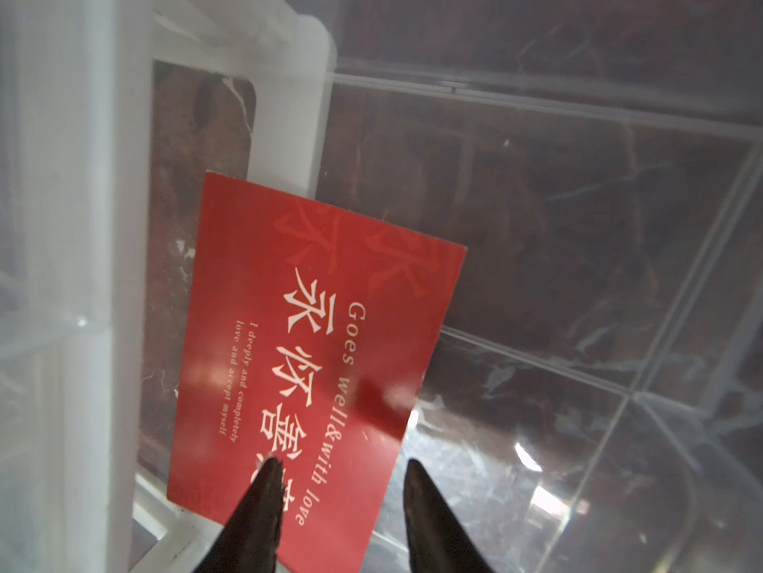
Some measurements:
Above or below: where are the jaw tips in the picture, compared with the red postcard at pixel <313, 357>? Below
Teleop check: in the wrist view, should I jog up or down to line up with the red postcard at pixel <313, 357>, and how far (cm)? 1.5 cm up
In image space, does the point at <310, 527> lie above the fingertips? No
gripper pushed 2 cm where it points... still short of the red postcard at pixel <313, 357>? Yes
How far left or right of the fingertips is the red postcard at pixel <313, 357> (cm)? 1.0 cm left
